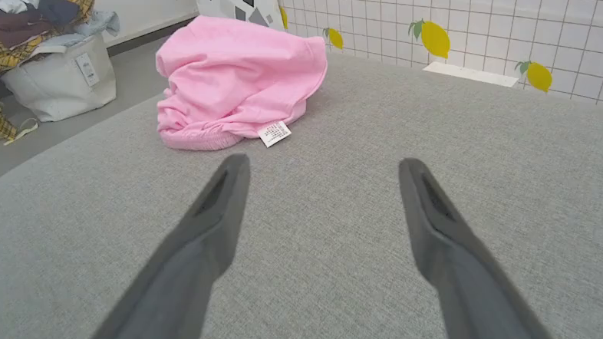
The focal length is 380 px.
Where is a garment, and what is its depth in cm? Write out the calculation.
Location: (243, 69)
Edges: (169, 83), (321, 83)
Apparent span = 321 − 169 = 152 px
Actual span ≈ 14.7 cm
Depth = focal length × actual span / apparent span = 380 × 14.7 / 152 = 36.8 cm
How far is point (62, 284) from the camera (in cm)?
27.0
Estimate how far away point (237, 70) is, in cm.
35.4
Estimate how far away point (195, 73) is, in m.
0.359
